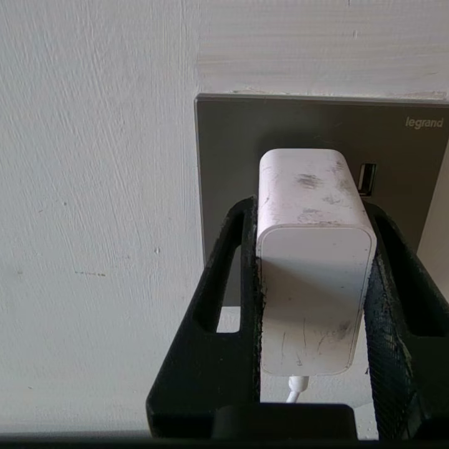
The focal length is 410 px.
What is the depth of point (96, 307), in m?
0.185
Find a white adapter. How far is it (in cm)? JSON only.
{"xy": [315, 237], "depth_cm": 9.8}
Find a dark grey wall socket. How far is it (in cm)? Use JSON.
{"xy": [387, 133], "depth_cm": 13.7}
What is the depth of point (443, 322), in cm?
8.2
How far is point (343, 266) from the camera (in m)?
0.103
